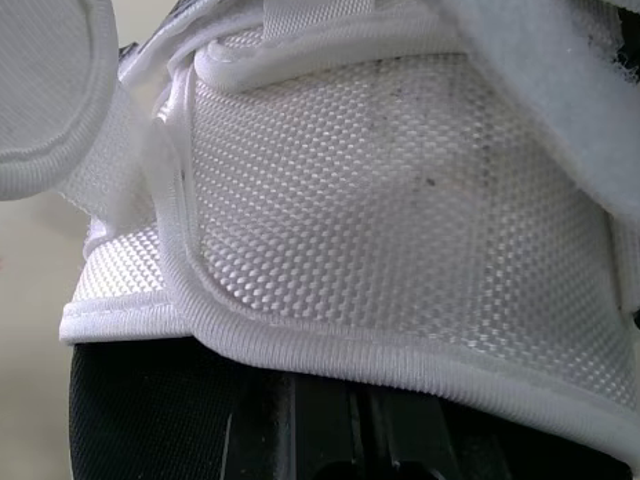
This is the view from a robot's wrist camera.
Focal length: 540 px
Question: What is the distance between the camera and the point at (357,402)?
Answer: 6.4 cm

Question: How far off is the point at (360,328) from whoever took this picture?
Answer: 6.6 cm

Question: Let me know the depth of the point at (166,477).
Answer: 8.0 cm

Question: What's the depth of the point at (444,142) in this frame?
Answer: 7.9 cm

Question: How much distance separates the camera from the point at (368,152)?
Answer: 7.9 cm

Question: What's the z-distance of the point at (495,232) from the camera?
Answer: 7.5 cm

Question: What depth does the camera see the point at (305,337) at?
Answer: 6.7 cm

